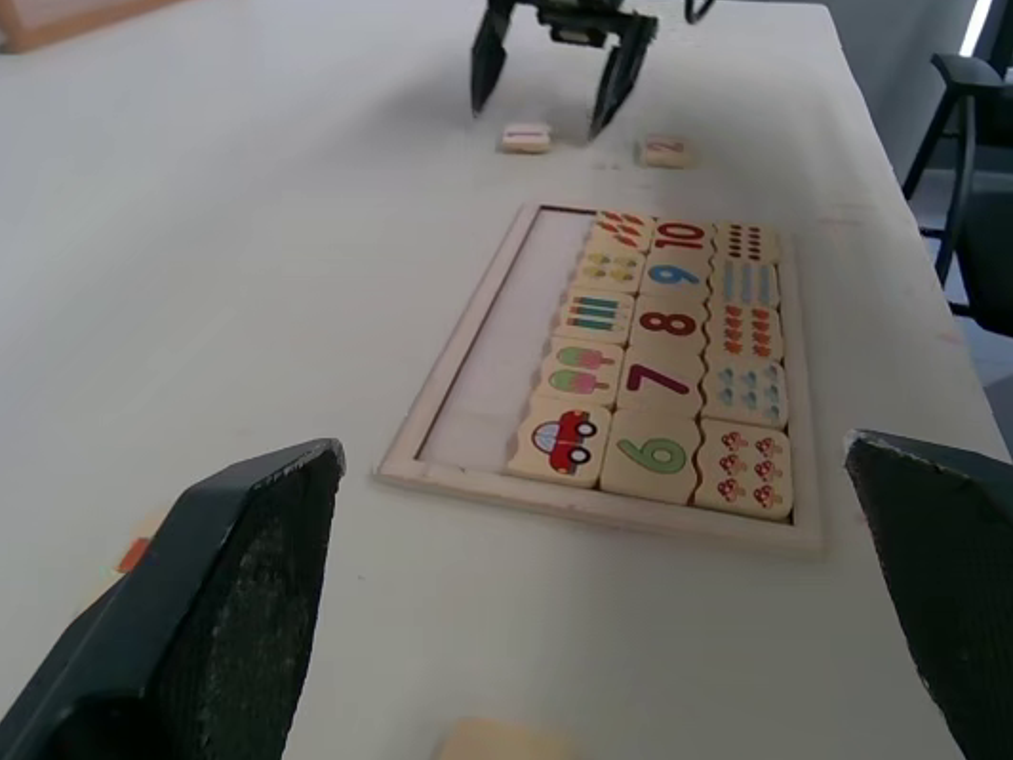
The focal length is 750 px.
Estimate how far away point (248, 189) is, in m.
0.376
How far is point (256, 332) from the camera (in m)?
0.279
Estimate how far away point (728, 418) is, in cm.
24.4
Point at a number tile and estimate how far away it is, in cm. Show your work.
Position in the image: (743, 460)
Endpoints: (695, 463), (791, 477)
Span in pixels = √((791 - 695)² + (477 - 463)²) = 97 px
Physical span ≈ 2.9 cm
Depth = focal length × physical span / span in pixels = 750 × 2.9 / 97 = 22.4 cm
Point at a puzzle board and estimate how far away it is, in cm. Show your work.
Position in the image: (621, 374)
Endpoints: (449, 339), (809, 394)
Span in pixels = √((809 - 449)² + (394 - 339)²) = 364 px
Physical span ≈ 12.9 cm
Depth = focal length × physical span / span in pixels = 750 × 12.9 / 364 = 26.6 cm
